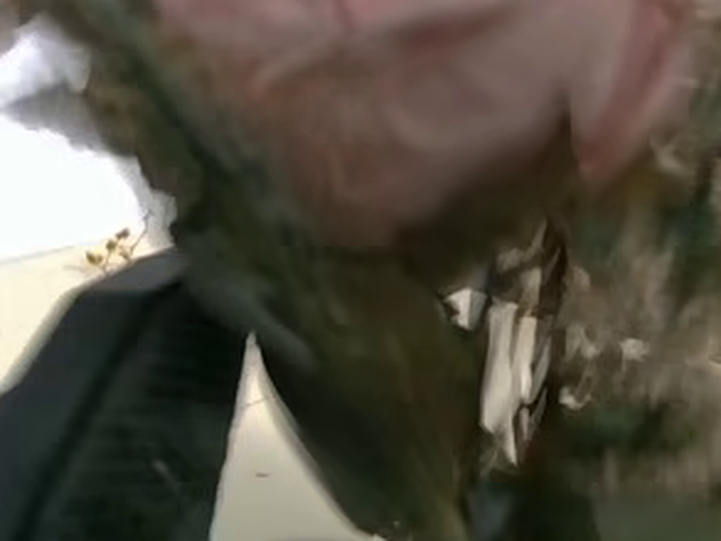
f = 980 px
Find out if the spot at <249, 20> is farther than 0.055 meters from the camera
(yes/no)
Yes.
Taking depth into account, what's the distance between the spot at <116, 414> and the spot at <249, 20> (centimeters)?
2.9 centimeters.
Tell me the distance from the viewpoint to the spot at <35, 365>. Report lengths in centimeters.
7.7 centimeters.
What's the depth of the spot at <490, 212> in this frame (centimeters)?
7.4 centimeters.
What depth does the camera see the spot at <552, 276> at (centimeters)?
7.7 centimeters.
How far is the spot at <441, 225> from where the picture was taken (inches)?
2.9 inches.
